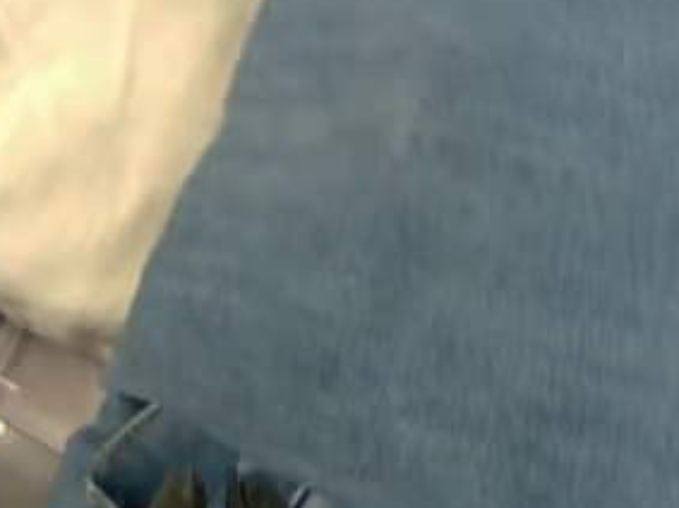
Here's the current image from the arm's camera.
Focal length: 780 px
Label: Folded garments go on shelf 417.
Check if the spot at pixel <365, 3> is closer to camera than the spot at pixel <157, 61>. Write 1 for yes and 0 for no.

1

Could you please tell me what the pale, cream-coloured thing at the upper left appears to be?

It appears to be a piece of cloth.

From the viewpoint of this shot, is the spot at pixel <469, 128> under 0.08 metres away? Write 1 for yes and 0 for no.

0

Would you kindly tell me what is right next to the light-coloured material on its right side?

The blue, denim-like fabric is right next to it.

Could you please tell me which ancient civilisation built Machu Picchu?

The Inca

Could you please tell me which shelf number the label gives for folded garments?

Shelf 417

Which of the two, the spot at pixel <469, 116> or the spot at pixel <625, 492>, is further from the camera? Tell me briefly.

The spot at pixel <469, 116> is further.

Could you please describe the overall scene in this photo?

A close-up view shows a large piece of blue, denim-like fabric filling most of the frame. A pale cream or yellowish cloth lies at the upper left, and a brownish surface shows at the lower left. The image is rather blurry.

